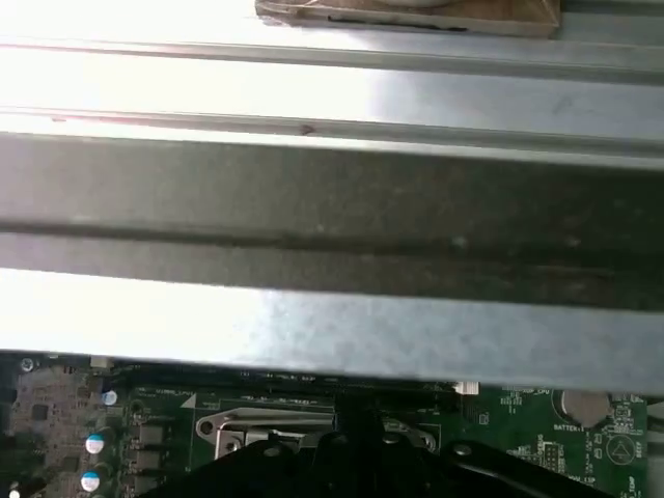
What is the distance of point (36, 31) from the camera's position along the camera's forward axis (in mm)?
221

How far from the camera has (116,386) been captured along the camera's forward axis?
0.174 m

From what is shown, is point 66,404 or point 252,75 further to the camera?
point 252,75

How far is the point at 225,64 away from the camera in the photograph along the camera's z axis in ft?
0.717

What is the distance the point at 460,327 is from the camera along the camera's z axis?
0.111 ft

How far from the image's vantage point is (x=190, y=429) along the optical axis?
177mm

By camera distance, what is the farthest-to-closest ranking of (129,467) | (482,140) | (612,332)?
(482,140) > (129,467) > (612,332)

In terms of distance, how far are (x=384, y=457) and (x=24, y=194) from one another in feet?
0.312

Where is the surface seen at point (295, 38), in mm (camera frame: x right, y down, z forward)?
(-18, -115, 219)

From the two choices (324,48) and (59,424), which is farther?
(324,48)

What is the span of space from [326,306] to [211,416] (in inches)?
6.53

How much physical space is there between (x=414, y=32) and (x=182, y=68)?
12.6cm

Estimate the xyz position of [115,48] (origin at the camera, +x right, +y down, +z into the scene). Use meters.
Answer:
(-0.116, -0.111, 0.221)

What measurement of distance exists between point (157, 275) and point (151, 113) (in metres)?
0.212

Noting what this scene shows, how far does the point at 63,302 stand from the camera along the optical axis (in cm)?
3.4

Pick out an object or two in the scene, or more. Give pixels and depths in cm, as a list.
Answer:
- case wall (332, 208): 3.4 cm

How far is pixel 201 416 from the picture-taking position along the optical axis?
0.178 m

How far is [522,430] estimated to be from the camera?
0.176 metres
